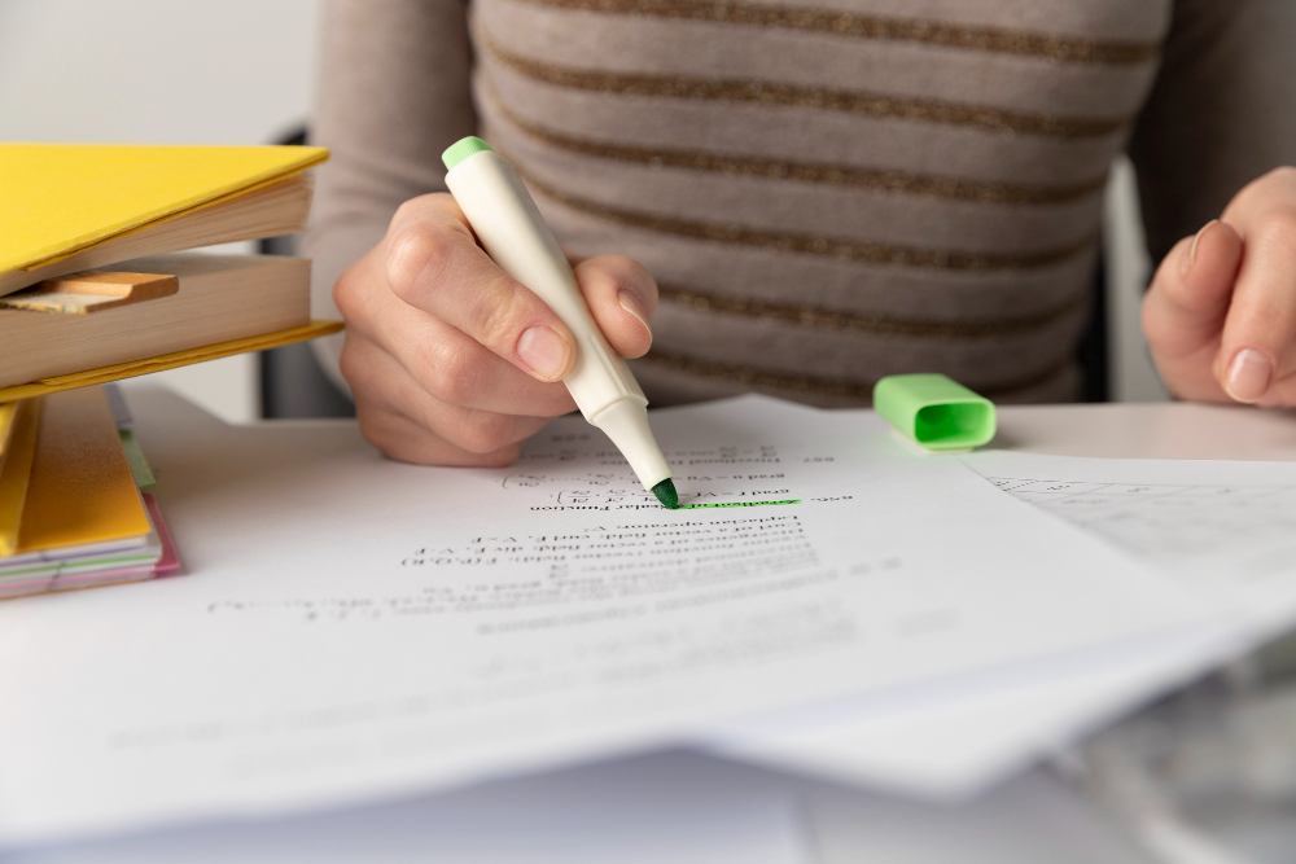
**Question:** Can you estimate how long the highlighter at [563, 294] is?
[A] 8.3 cm
[B] 11.9 cm
**Answer:** [B] 11.9 cm

**Question:** Test: the green highlighter cap at [935, 411] width greater than 4.6 cm?
[A] Yes
[B] No
**Answer:** [B] No

**Question:** Depth-wise, the green highlighter cap at [935, 411] or the highlighter at [563, 294]: which comes first?
[A] the green highlighter cap
[B] the highlighter
**Answer:** [B] the highlighter

**Question:** how far the green highlighter cap at [935, 411] from the highlighter at [563, 294]
[A] 13.1 cm
[B] 19.0 cm
**Answer:** [A] 13.1 cm

